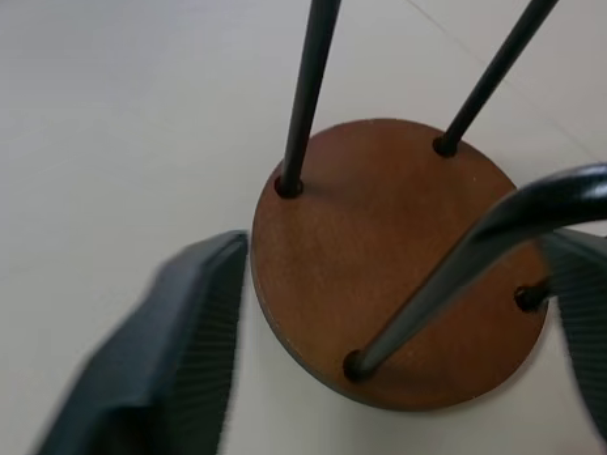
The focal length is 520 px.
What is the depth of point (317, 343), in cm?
15.8
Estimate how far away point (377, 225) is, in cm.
18.3
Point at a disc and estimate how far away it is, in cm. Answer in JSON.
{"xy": [342, 252], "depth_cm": 17.5}
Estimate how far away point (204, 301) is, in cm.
7.3
